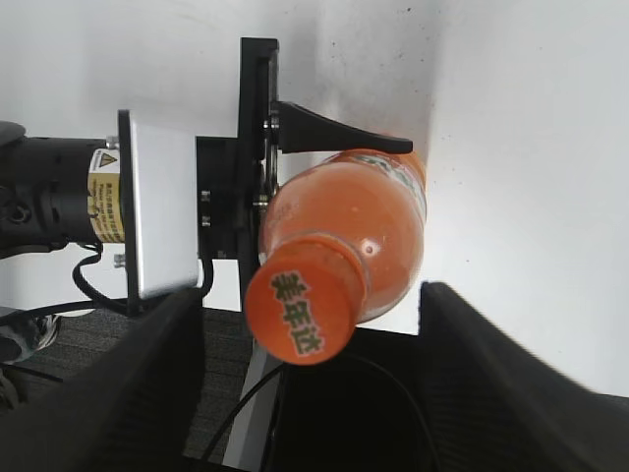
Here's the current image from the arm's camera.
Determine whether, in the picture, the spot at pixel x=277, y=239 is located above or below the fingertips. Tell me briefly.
In the picture, the spot at pixel x=277, y=239 is above the fingertips.

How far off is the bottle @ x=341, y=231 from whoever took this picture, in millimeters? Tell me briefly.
About 149 millimetres.

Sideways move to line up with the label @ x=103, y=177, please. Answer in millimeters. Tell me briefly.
About 104 millimetres left.

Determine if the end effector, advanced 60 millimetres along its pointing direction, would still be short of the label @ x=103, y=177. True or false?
True.

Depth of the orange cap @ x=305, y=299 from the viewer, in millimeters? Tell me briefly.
Close to 125 millimetres.

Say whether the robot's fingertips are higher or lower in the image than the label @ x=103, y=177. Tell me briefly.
The robot's fingertips are lower in the image.

